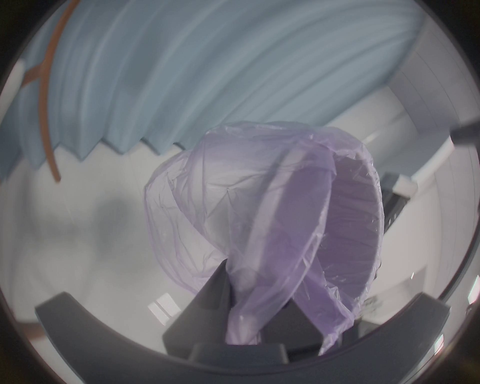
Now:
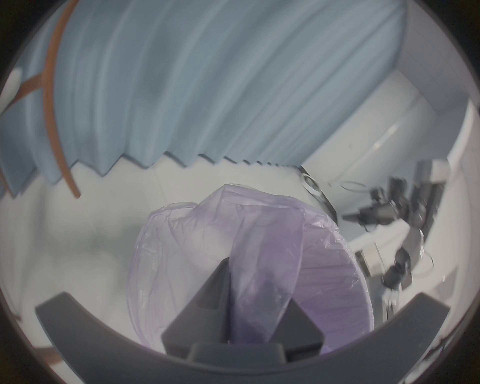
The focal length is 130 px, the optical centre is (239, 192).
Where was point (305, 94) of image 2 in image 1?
[283, 96]
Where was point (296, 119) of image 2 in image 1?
[273, 118]
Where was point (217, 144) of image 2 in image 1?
[192, 134]
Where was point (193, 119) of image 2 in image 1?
[170, 110]
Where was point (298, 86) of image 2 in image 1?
[276, 87]
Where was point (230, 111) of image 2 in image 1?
[207, 105]
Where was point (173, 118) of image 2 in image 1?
[151, 108]
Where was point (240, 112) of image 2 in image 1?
[216, 106]
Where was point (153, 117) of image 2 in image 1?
[132, 107]
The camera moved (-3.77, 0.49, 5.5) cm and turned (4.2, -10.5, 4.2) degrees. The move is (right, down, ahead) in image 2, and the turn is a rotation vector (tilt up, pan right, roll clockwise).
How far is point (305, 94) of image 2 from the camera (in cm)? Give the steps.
In image 1: (283, 96)
Lens distortion: too large to triangulate
Estimated depth ≈ 63.5 cm
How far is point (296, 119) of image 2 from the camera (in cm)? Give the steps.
In image 1: (273, 118)
Lens distortion: too large to triangulate
Estimated depth ≈ 83.9 cm
